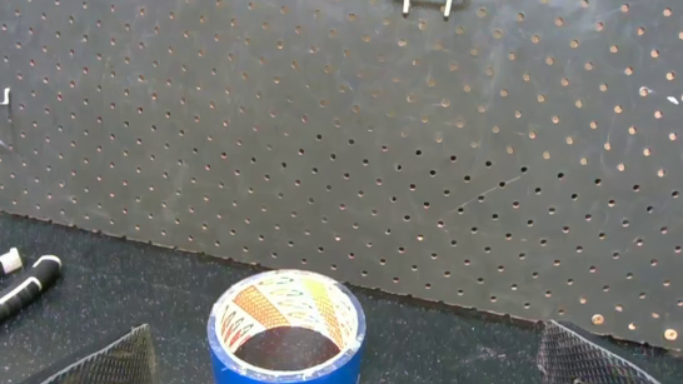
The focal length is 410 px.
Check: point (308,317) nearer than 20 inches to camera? Yep.
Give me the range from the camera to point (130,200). I'd say 364 millimeters.
